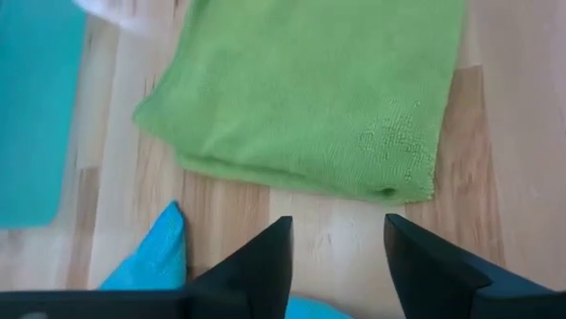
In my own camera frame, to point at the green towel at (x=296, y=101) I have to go up.
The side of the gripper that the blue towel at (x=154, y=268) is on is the left.
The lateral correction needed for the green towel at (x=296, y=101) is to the left.
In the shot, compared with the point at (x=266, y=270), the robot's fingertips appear higher.
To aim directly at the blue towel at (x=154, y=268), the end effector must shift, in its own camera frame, down.
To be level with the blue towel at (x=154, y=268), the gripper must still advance 8.8 cm.
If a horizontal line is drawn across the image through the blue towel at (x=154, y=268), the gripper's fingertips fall above it.
